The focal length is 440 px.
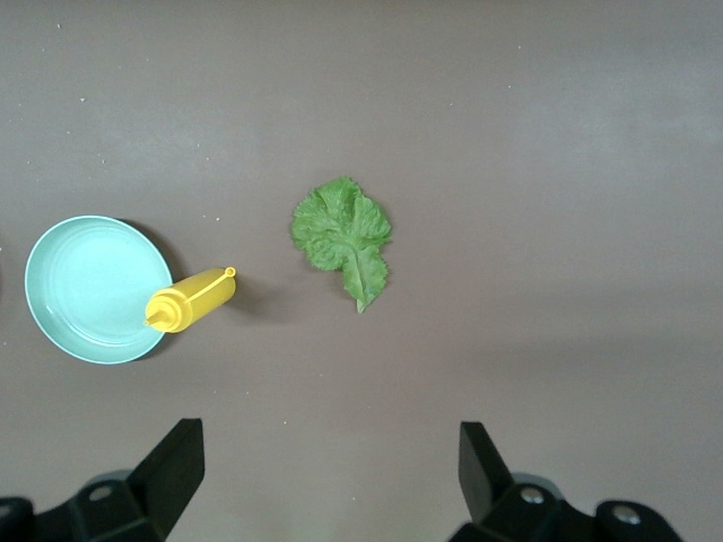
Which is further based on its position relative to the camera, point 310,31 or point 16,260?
point 16,260

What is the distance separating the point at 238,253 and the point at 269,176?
0.354 ft

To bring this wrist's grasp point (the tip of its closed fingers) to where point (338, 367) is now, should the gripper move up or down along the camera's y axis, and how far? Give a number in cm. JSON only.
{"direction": "down", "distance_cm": 6.9}

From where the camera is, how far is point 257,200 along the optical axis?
56.1cm

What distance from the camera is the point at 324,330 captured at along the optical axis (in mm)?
587

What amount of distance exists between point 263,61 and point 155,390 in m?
0.465

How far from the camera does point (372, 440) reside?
0.612m

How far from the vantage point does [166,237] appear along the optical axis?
1.884 ft

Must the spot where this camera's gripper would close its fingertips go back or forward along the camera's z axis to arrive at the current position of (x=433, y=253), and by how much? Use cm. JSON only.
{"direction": "forward", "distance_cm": 40.0}

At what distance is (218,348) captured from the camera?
0.598 metres

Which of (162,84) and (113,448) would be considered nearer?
(162,84)

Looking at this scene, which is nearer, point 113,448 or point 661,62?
point 661,62

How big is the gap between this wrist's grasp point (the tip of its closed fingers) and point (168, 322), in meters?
0.324

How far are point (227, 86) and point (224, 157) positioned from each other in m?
0.086

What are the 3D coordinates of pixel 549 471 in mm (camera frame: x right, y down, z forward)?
(260, 279, 609)

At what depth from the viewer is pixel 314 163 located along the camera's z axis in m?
0.551

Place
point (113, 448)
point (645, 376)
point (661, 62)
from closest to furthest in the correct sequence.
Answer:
point (661, 62) → point (645, 376) → point (113, 448)

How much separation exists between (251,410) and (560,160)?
0.526 meters

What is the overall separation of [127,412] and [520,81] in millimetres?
688

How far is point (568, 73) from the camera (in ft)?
1.708

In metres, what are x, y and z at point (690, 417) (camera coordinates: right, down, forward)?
(0.443, 0.196, 0.588)

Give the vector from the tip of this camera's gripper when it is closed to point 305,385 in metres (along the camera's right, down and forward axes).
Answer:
(-0.070, 0.096, 0.438)

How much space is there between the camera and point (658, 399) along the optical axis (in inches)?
23.04

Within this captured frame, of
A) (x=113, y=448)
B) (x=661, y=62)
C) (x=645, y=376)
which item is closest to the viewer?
(x=661, y=62)

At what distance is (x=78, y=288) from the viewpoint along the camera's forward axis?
58.5cm

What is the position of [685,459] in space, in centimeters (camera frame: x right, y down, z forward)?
(44.3, 25.7, 59.9)

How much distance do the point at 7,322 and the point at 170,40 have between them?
0.446 m
